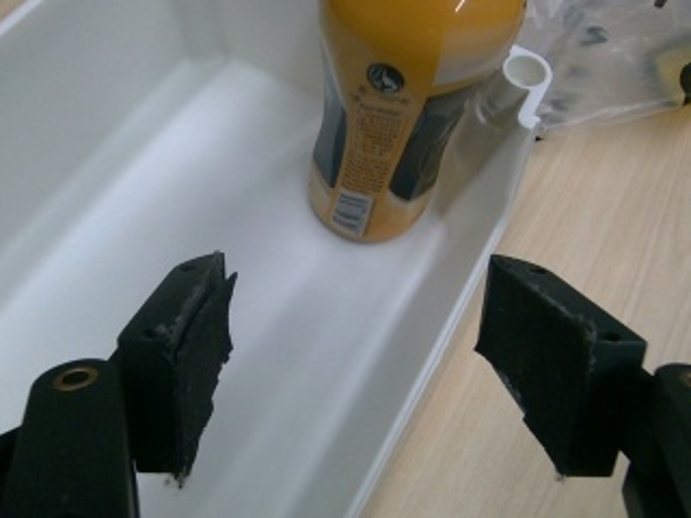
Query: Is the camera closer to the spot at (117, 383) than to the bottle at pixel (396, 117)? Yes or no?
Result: yes
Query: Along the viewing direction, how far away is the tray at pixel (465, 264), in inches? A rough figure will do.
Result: Roughly 8in from the viewpoint.
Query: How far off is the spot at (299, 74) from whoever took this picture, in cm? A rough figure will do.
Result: Looks like 25cm.
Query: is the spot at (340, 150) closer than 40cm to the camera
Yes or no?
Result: yes
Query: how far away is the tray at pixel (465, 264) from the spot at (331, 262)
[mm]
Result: I get 63mm.
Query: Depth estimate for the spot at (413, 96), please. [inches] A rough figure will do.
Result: Roughly 5in from the viewpoint.
